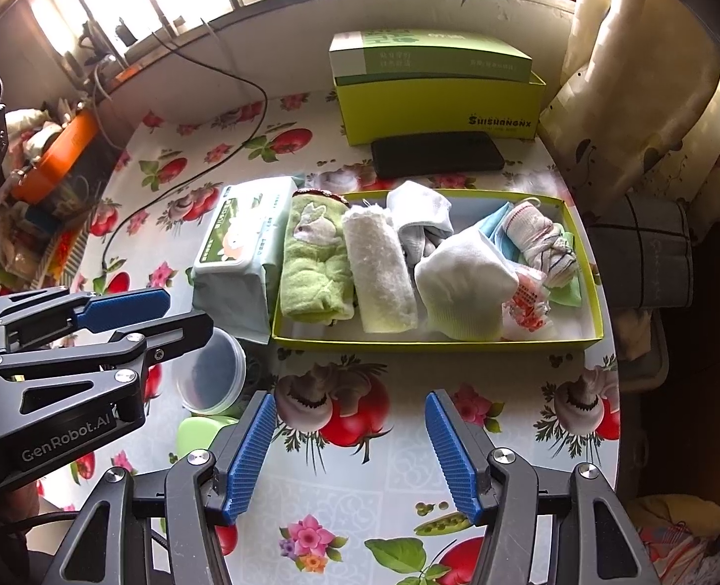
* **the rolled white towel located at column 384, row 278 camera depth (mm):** 235
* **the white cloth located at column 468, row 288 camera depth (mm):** 209
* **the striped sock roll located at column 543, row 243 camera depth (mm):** 224
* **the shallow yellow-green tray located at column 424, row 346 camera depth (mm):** 224
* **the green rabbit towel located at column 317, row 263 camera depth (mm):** 248
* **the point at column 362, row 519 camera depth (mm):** 195
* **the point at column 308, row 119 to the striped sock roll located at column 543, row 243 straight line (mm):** 408
